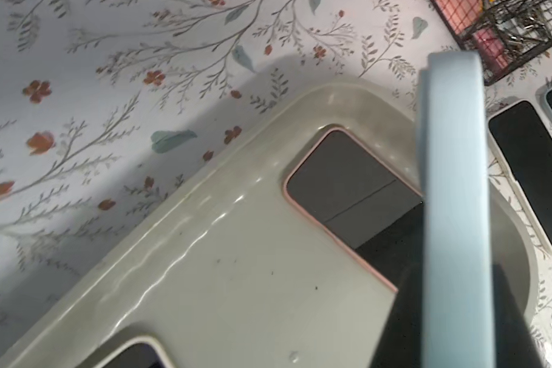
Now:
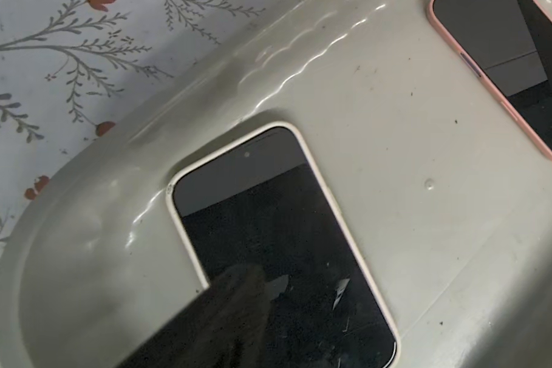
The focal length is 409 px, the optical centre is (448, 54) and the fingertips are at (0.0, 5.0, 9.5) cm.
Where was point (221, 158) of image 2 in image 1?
out of view
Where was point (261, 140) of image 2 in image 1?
[118, 361]
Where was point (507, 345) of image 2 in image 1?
out of view
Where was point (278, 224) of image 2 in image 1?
out of view
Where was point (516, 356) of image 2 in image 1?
out of view
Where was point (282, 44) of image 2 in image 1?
[137, 263]
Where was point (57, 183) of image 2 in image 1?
out of view
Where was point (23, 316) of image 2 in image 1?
out of view
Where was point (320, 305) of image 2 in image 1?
out of view
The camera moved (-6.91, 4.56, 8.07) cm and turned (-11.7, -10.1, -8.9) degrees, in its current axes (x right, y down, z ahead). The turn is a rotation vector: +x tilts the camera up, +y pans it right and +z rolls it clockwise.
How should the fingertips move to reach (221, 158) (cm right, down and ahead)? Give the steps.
In image 1: out of view, so can't triangulate
Depth ≈ 23.2 cm
Right of the camera ≈ -12.9 cm
Down from the camera ≈ 5.5 cm
From the fingertips = (right, down, depth) - fingertips = (-12.9, 5.5, 23.2) - (0.0, 5.0, 9.5) = (-12.9, 0.5, 13.7) cm
If I closed now, would that point be between the fingertips? no
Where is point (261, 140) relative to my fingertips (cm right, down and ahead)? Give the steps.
In image 1: (118, 361)
Lens distortion: small, but non-square pixels can throw off triangulation
Depth ≈ 24.0 cm
Right of the camera ≈ -11.0 cm
Down from the camera ≈ 4.7 cm
From the fingertips = (right, down, depth) - fingertips = (-11.0, 4.7, 24.0) - (0.0, 5.0, 9.5) = (-11.0, -0.3, 14.5) cm
If I closed now, would that point be between the fingertips? no
